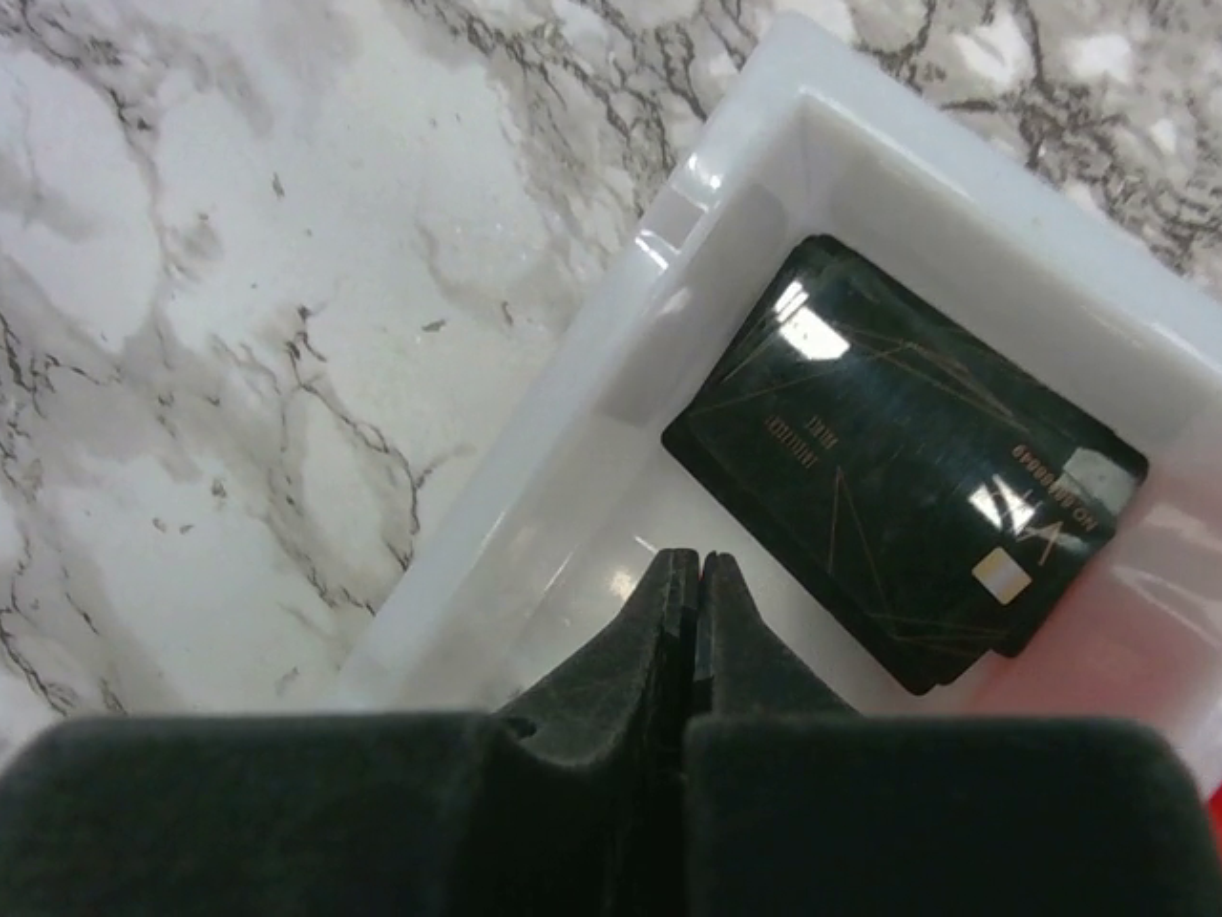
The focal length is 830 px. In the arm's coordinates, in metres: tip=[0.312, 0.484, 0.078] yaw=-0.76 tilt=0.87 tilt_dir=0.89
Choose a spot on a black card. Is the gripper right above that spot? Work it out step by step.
Black card: at (921, 478)
Spot straight below the gripper: (734, 537)
Offset right in the image: about 0.044 m
Offset up in the image: about 0.014 m
Image right, in the arm's axes = (cos(yaw), sin(yaw)) = (cos(-0.76), sin(-0.76)) = (0.725, -0.689)
Image up, in the arm's axes = (-sin(yaw), cos(yaw)) = (0.689, 0.725)
Move = offset right * image right + offset up * image up = 0.044 * (0.725, -0.689) + 0.014 * (0.689, 0.725) = (0.042, -0.020) m
Goal = tip + move = (0.312, 0.484) + (0.042, -0.020) = (0.354, 0.464) m
Length of the move = sqrt(0.042^2 + (-0.020)^2) = 0.047 m
Lined up (within 0.02 m)? 0.047 >= 0.02, so no
